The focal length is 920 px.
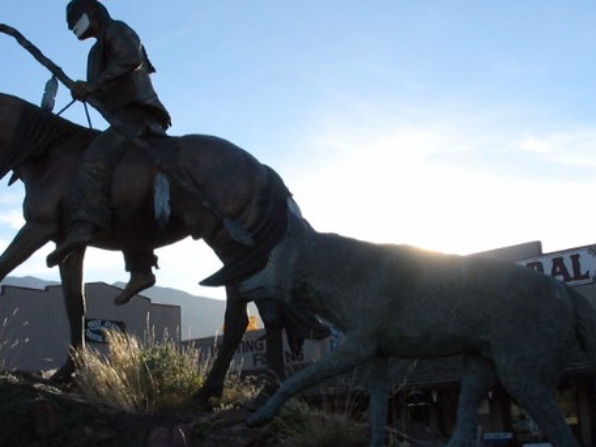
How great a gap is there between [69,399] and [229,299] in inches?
56.1

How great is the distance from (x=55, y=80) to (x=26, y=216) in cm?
126

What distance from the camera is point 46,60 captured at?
8023mm

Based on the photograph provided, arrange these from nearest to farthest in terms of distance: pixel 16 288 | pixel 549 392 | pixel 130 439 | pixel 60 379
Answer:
pixel 549 392 < pixel 130 439 < pixel 60 379 < pixel 16 288

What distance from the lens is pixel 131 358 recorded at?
7457mm

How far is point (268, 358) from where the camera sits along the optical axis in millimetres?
7181

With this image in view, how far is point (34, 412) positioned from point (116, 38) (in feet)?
10.6

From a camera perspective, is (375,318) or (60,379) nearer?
(375,318)

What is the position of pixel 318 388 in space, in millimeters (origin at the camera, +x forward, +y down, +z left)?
(15698, 2832, -347)

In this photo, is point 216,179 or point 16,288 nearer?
point 216,179

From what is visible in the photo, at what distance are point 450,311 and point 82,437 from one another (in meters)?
2.77

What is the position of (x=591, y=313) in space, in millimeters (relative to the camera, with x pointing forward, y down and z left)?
(5321, 515, -1683)

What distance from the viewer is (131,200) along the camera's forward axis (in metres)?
7.50

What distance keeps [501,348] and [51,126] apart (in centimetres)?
473

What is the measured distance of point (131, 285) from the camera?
806 centimetres

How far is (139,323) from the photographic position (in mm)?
38150

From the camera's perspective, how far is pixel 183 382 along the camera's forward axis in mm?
7531

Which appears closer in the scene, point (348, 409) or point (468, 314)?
point (468, 314)

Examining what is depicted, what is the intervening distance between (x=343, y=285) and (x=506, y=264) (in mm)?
952

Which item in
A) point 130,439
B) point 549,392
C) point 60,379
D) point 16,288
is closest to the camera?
point 549,392

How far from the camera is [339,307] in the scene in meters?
5.43

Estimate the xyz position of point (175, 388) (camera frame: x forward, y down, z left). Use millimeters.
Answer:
(7404, 1342, 991)

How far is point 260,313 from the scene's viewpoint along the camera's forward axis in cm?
684
